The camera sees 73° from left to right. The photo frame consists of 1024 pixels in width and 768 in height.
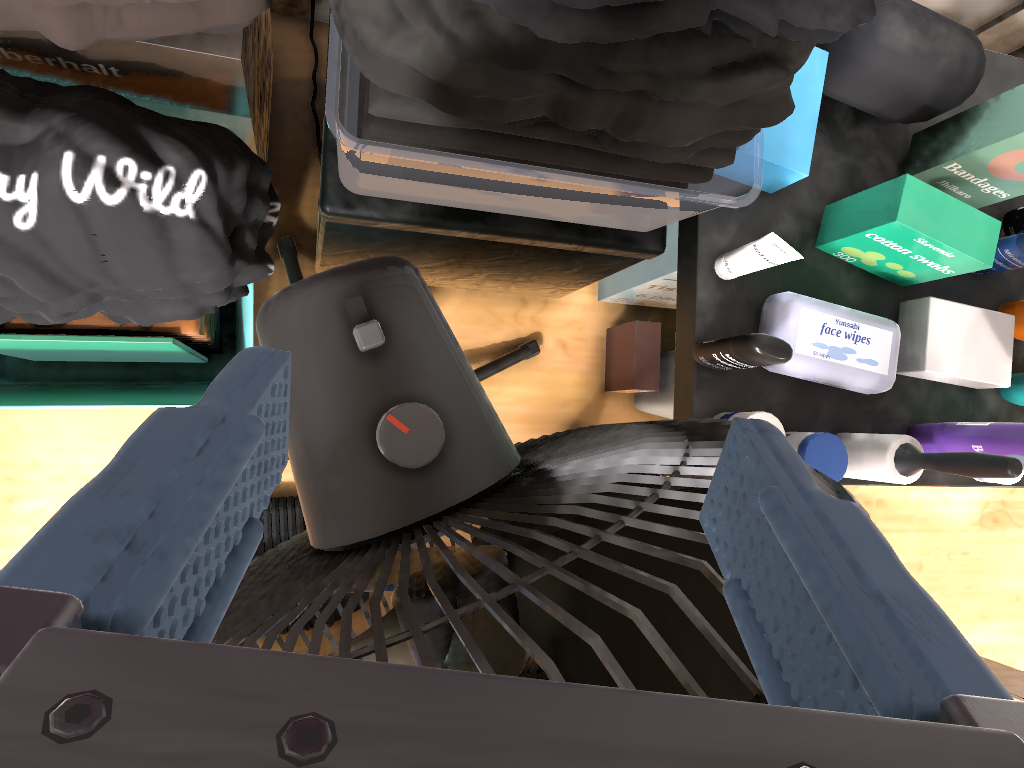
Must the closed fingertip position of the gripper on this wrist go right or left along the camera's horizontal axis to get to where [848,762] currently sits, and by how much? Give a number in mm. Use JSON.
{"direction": "right", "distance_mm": 31}

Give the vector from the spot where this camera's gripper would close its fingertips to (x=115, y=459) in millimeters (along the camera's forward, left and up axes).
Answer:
(-53, 57, 1)

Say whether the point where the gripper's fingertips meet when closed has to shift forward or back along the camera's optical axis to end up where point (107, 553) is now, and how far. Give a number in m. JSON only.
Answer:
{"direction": "back", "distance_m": 0.070}

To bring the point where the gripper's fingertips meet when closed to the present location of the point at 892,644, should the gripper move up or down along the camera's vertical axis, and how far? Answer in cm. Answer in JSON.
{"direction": "down", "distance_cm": 2.3}

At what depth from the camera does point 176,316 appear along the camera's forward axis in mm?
747

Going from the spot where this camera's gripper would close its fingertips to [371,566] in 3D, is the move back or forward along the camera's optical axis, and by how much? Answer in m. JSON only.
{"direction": "forward", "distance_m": 0.148}

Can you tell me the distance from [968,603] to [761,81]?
4.761 feet

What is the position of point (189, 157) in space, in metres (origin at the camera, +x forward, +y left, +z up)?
(0.650, 0.304, 0.213)

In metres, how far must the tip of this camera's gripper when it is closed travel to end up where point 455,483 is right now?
0.187

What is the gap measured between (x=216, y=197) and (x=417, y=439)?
0.487 m

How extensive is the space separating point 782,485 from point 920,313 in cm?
92.7

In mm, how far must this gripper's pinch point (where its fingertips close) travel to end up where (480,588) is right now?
114

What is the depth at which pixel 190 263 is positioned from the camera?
0.693 meters

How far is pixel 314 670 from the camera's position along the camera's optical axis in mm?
62

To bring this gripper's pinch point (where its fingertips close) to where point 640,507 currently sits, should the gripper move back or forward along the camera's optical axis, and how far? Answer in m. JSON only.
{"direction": "forward", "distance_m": 0.127}

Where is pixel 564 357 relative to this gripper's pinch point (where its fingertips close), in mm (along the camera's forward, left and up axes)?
(1128, -98, 62)

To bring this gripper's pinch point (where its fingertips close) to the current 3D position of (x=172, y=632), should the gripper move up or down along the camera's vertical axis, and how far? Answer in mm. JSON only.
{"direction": "down", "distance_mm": 22}

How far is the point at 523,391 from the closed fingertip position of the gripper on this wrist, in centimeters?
110.2

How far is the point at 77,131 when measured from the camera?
1.991 ft

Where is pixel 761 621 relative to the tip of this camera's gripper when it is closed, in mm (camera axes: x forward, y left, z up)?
(-28, -46, -31)
